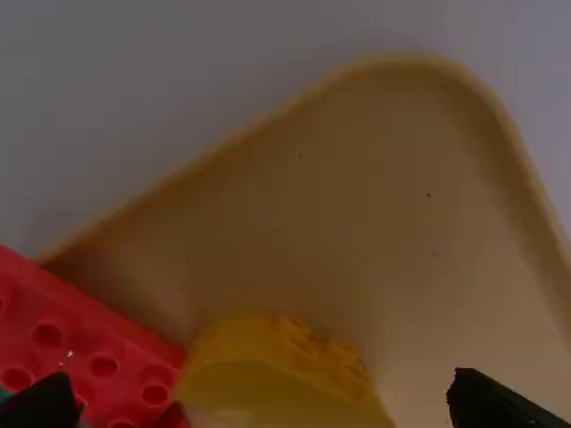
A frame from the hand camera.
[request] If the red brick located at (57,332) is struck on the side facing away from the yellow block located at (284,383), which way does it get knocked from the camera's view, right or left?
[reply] right
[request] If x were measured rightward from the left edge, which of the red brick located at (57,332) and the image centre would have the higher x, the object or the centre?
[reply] the centre
